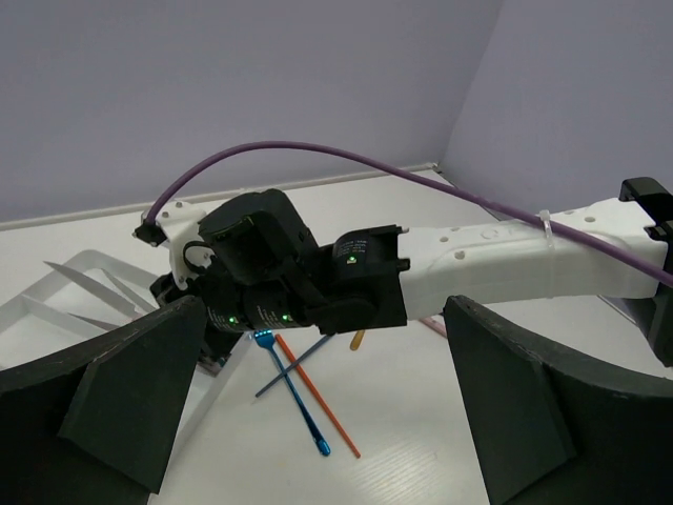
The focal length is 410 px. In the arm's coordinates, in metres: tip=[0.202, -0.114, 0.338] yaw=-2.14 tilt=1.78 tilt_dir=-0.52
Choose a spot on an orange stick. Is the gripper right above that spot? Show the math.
Orange stick: at (279, 339)
Going straight down, the gripper lands: below the image
Offset right in the image ≈ -0.011 m
Offset up in the image ≈ 0.257 m
Image right, in the arm's axes = (cos(yaw), sin(yaw)) = (cos(-2.14), sin(-2.14)) = (-0.539, -0.842)
Image up, in the arm's axes = (-sin(yaw), cos(yaw)) = (0.842, -0.539)
Move = offset right · image right + offset up · image up = -0.011 · (-0.539, -0.842) + 0.257 · (0.842, -0.539) = (0.222, -0.129) m
New position = tip + move = (0.202, -0.114) + (0.222, -0.129) = (0.424, -0.243) m
Distance to move = √(0.222² + (-0.129)²) = 0.257 m
Lined up (within 0.02 m)? 0.257 ≥ 0.02, so no
